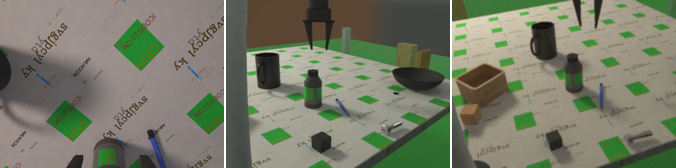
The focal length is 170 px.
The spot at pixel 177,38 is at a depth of 244 mm.
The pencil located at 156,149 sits 277 mm from the camera.
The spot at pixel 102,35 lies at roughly 240 mm from the camera.
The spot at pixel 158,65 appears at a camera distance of 253 mm.
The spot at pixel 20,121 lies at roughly 270 mm from the camera.
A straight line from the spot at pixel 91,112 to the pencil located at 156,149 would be 124 mm long.
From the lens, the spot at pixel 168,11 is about 235 mm away.
